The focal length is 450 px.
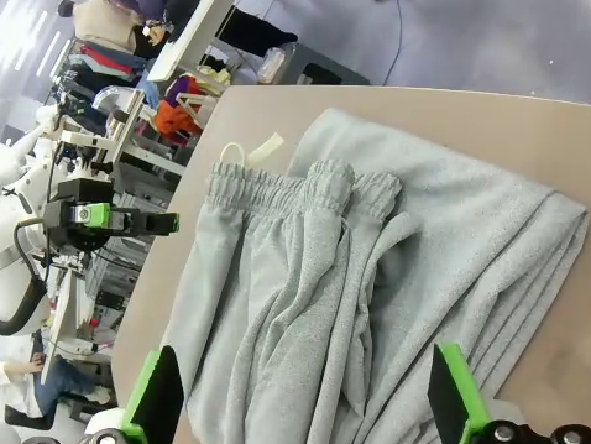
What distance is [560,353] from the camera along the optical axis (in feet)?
0.584

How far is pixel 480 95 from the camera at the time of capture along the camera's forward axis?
291 mm

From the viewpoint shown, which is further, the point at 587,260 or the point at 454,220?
the point at 454,220

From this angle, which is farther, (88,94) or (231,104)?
(88,94)

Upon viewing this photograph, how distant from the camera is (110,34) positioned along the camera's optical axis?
3266mm

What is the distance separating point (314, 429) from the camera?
0.818ft

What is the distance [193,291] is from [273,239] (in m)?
0.098

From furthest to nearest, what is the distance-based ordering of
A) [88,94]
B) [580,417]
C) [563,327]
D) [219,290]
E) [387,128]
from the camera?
1. [88,94]
2. [219,290]
3. [387,128]
4. [563,327]
5. [580,417]

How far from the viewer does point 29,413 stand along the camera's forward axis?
248.5 centimetres

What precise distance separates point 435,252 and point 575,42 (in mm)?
1306

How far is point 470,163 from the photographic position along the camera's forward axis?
0.264 m

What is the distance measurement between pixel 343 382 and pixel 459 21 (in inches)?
69.47

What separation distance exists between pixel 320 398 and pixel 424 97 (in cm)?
23.8

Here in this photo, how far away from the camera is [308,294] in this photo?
11.12 inches

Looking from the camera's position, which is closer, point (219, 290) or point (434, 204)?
point (434, 204)

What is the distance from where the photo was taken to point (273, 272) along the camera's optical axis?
1.078 ft

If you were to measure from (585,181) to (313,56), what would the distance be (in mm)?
1879

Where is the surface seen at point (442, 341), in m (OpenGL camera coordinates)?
(0.080, -0.066, -0.233)

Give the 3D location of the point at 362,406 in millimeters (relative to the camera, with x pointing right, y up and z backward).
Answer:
(41, -114, -262)

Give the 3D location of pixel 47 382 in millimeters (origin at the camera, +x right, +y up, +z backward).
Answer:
(-1572, -999, -2412)

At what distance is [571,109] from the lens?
22.3 cm

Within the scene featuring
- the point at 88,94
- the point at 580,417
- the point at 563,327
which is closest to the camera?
the point at 580,417

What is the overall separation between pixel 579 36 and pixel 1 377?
3613mm
